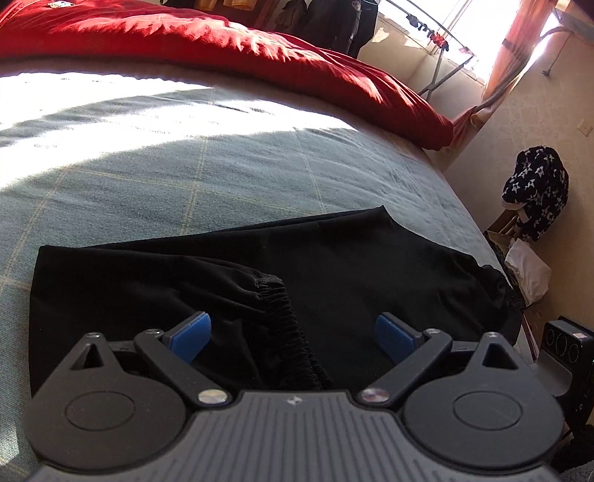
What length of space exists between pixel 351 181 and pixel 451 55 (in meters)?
2.46

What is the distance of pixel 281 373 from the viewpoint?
0.18 metres

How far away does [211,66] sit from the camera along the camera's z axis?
20.51 inches

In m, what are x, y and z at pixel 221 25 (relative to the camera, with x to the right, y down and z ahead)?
(-0.206, -0.644, 0.578)

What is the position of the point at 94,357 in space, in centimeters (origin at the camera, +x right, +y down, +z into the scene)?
(-7.2, 3.9, 7.6)

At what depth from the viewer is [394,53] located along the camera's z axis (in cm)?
203.1

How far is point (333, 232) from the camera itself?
1.034 feet

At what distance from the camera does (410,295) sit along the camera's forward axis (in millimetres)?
309

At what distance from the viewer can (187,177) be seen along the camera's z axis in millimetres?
286

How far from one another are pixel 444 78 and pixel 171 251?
8.418 feet

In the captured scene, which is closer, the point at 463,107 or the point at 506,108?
the point at 506,108

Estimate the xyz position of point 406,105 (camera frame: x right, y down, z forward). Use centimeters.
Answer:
(36.5, -47.2, 75.6)

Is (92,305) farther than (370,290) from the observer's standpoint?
No

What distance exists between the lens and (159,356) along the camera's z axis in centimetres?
7.9

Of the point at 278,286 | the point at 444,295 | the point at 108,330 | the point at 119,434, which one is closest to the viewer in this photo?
the point at 119,434

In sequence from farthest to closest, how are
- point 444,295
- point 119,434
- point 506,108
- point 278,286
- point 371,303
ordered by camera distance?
point 506,108 → point 444,295 → point 371,303 → point 278,286 → point 119,434

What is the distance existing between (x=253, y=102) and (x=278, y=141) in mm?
149

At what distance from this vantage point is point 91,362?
73 mm

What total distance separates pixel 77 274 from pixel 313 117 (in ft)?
1.80

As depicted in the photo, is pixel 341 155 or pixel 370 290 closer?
pixel 370 290

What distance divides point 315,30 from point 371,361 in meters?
1.69

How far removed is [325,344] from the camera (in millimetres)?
224
